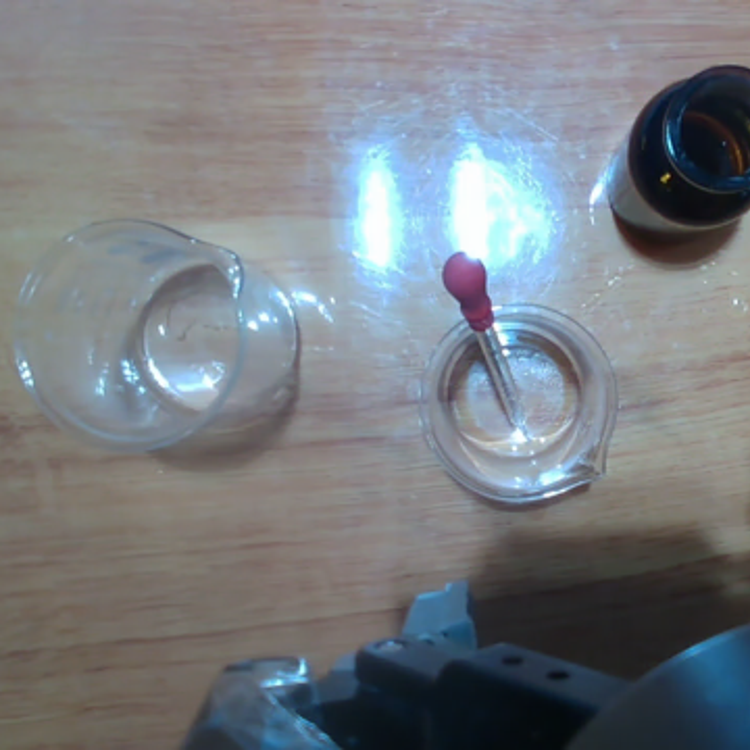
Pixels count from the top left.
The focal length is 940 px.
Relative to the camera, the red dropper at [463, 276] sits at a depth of 300 mm.
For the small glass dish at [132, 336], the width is 126 mm.
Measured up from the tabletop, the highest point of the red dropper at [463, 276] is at 124 mm.
